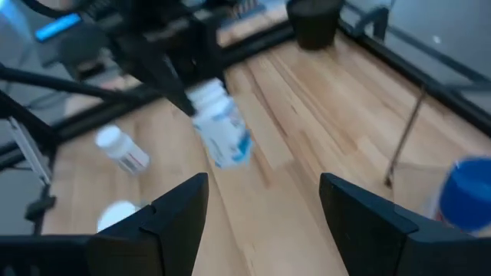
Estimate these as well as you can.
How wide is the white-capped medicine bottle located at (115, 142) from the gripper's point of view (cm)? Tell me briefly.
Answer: For the white-capped medicine bottle located at (115, 142), the width is 4.6cm.
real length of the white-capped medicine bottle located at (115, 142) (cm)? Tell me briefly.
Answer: The estimated length of the white-capped medicine bottle located at (115, 142) is 10.4cm.
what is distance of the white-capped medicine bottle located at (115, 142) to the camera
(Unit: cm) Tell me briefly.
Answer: Measured from the camera, the white-capped medicine bottle located at (115, 142) is 41.4cm away.
